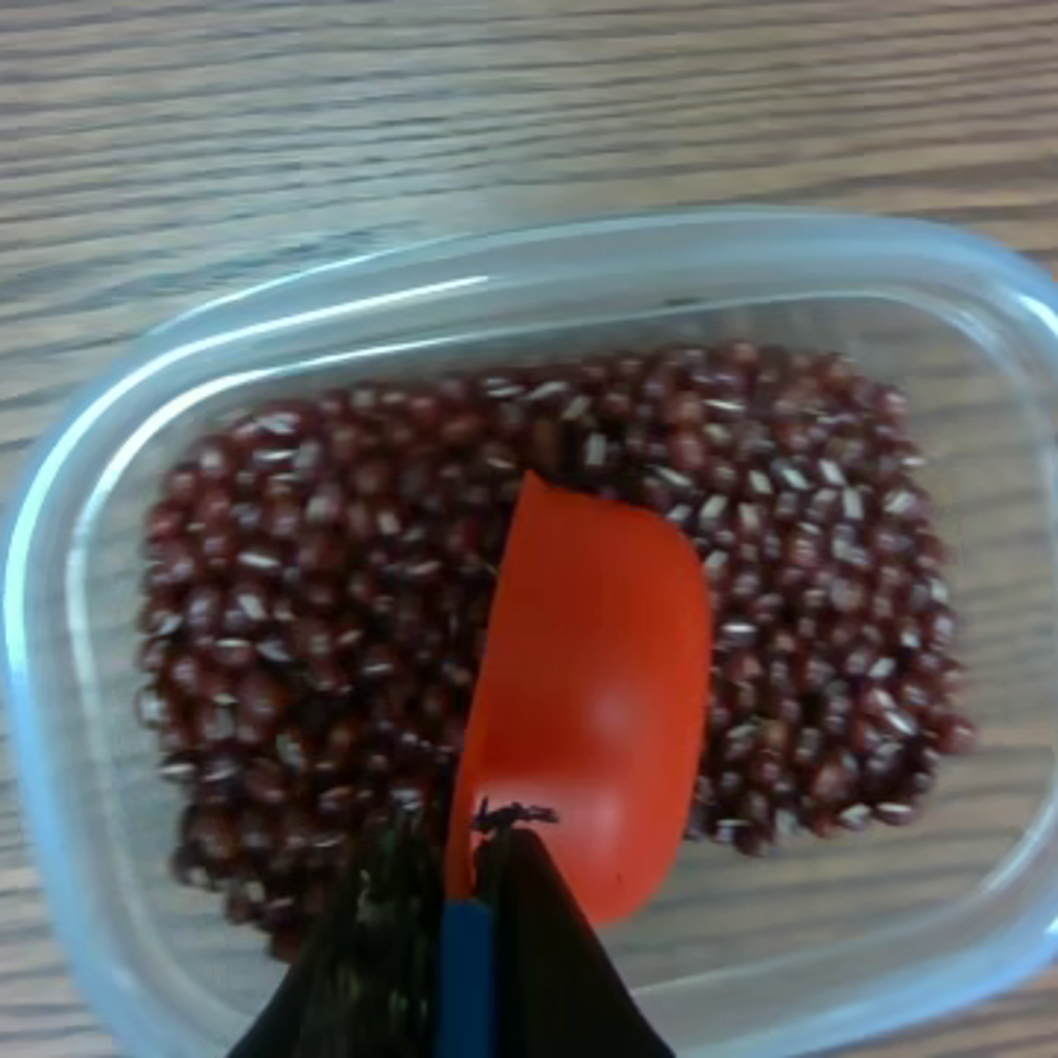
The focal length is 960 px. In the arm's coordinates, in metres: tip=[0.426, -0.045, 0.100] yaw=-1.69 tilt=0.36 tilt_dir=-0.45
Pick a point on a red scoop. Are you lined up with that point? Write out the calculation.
Red scoop: at (595, 692)
Going straight down, the gripper lands at: (437, 713)
Error right in the picture ~ 0.019 m
Error up in the picture ~ 0.011 m
Picture right, in the arm's axes = (cos(yaw), sin(yaw)) = (cos(-1.69), sin(-1.69)) = (-0.119, -0.993)
Picture up, in the arm's axes = (-sin(yaw), cos(yaw)) = (0.993, -0.119)
Move = error right * picture right + error up * picture up = 0.019 * (-0.119, -0.993) + 0.011 * (0.993, -0.119) = (0.009, -0.020) m
Goal = tip + move = (0.426, -0.045) + (0.009, -0.020) = (0.435, -0.065) m
Length of the move = sqrt(0.009**2 + (-0.020)**2) = 0.022 m
Lined up (within 0.02 m)? 0.022 >= 0.02, so no
